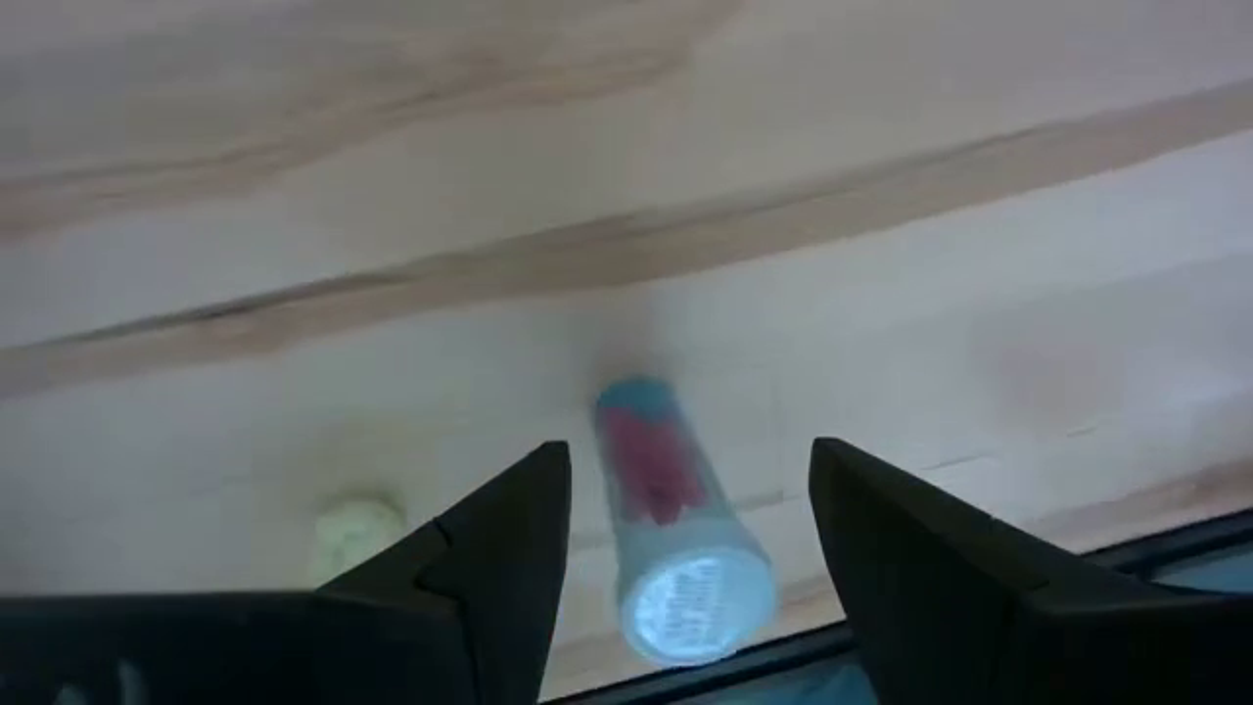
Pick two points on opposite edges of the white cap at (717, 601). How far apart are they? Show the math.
Physical size ≈ 2.5 cm
Endpoints: (621, 626), (775, 587)
Apparent size = √((775 - 621)² + (626 - 587)²) = 159 px
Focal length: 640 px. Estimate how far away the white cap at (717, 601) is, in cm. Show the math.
Distance from the camera = focal length × physical size / apparent size = 640 × 2.5 / 159 = 10.1 cm
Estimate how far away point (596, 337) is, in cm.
14.5
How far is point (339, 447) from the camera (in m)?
0.146
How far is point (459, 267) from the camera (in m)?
0.133
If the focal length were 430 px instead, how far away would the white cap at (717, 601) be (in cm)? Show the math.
Distance from the camera = focal length × physical size / apparent size = 430 × 2.5 / 159 = 6.8 cm
